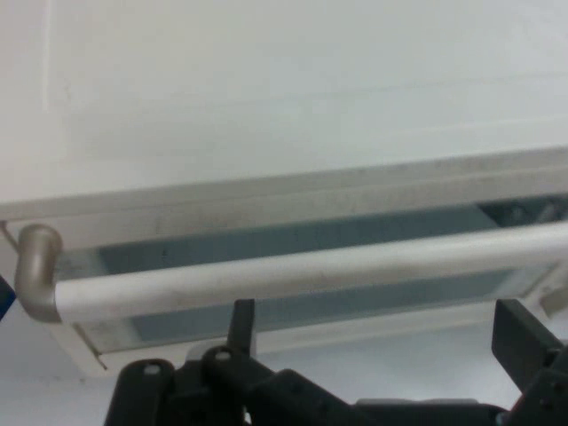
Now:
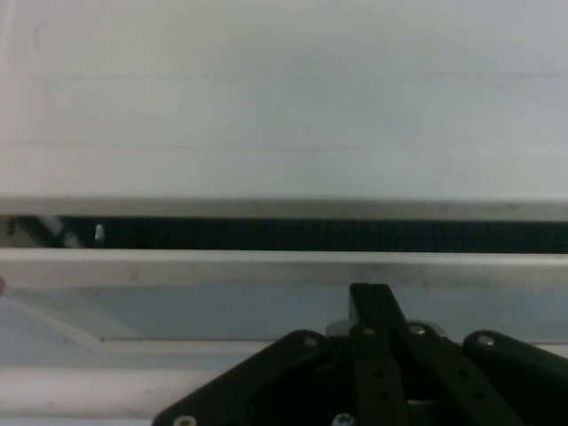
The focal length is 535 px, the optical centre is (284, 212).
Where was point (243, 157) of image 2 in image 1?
[232, 155]
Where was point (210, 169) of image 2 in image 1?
[211, 165]
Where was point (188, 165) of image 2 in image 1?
[195, 164]
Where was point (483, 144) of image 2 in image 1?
[385, 132]
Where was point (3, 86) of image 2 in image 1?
[51, 127]
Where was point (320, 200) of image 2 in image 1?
[288, 176]
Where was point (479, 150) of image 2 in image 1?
[383, 135]
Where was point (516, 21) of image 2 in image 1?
[394, 57]
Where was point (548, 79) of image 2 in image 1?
[419, 89]
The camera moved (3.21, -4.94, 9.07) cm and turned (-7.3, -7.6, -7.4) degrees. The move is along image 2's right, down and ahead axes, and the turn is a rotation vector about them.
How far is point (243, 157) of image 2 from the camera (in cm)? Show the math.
Match in image 1: (232, 155)
Lens distortion: small
With the camera's turn undone = (232, 155) rotated by (7.3, 7.6, 7.4) degrees = (315, 83)
Disparity in y = 83 - 157 = -74 px
Pixels from centre = 83 - 212 = -129 px
Depth = (focal length * move down - pixels from centre * move ahead) / disparity = (535 * (-4.94) - (-129) * 9.07) / (-74) = (-2642.9 - (-1170.03)) / (-74) = -1472.87 / (-74) = 19.9 cm
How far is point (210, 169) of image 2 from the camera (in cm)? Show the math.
Match in image 1: (211, 165)
Lens distortion: small
With the camera's turn undone = (211, 165) rotated by (7.3, 7.6, 7.4) degrees = (293, 91)
Disparity in x = 293 - 210 = 83 px
Pixels from centre = 293 - 284 = 9 px
Depth = (focal length * move right - pixels from centre * move ahead) / disparity = (535 * 3.21 - 9 * 9.07) / 83 = (1717.35 - 81.63) / 83 = 1635.72 / 83 = 19.7 cm
